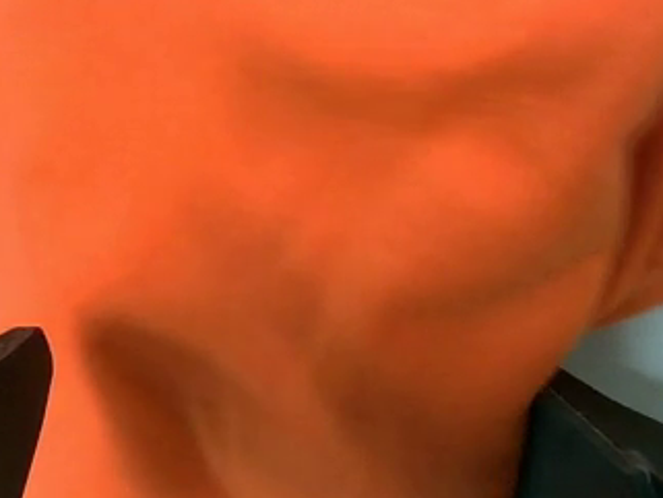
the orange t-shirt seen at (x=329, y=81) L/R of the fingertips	right
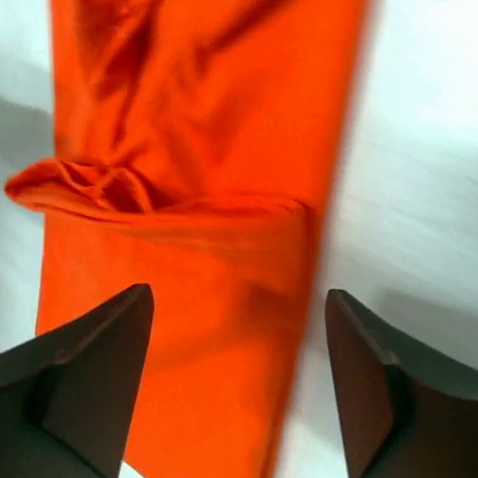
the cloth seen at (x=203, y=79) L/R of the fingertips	left
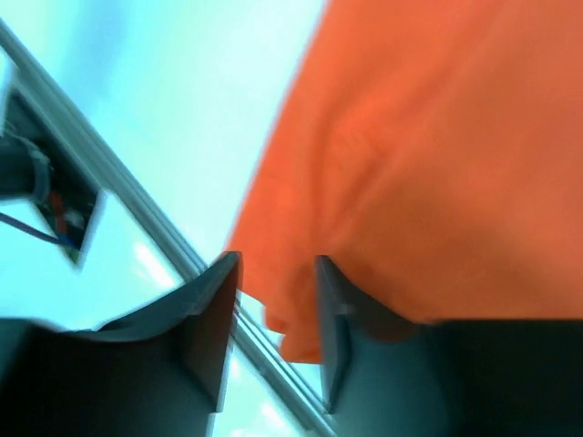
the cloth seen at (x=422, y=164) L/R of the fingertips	right
